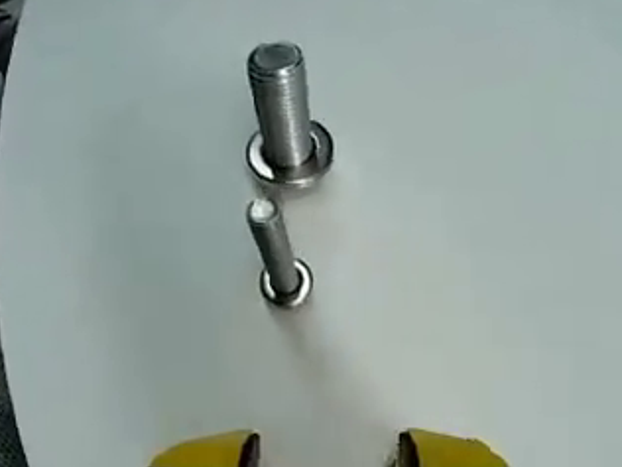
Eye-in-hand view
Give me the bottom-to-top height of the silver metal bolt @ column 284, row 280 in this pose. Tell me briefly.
Its top is 0.064 meters up.
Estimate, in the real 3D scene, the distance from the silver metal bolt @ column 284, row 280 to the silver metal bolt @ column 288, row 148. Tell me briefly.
It's about 0.053 meters.
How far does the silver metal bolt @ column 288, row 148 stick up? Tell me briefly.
It stands 0.069 meters high.
